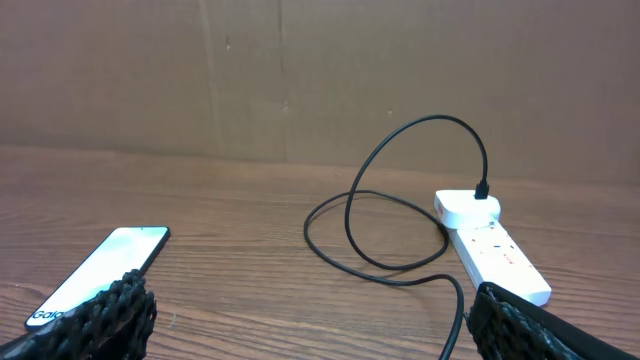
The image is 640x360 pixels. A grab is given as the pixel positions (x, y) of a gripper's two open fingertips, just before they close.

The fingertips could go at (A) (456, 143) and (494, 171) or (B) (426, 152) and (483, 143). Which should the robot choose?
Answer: A

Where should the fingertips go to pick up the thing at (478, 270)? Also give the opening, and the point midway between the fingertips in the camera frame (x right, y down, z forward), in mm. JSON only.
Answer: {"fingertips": [[453, 254], [516, 240]], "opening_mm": 90, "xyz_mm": [197, 80, 377]}

